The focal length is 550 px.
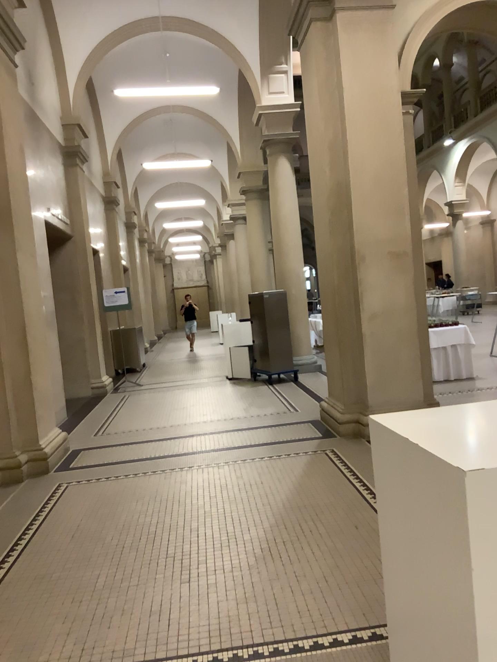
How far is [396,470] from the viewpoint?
5.05 ft

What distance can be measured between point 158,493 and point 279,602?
69.1 inches

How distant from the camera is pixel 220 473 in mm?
4441

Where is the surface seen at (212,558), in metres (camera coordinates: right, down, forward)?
(-0.20, 1.24, 3.00)

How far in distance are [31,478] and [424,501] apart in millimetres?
4341

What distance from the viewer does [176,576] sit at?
9.32 feet

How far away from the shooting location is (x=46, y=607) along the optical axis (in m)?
2.68

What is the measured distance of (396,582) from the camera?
5.34ft

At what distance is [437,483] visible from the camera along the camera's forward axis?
1291mm

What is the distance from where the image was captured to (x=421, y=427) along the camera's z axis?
1.53 m

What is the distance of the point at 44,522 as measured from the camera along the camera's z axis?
12.4ft

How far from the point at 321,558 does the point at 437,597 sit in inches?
64.8

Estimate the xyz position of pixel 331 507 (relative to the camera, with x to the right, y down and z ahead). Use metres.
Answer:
(0.53, 1.15, 3.58)

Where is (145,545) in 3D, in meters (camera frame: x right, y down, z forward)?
(-0.61, 1.27, 3.24)

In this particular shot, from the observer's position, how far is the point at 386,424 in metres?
1.63
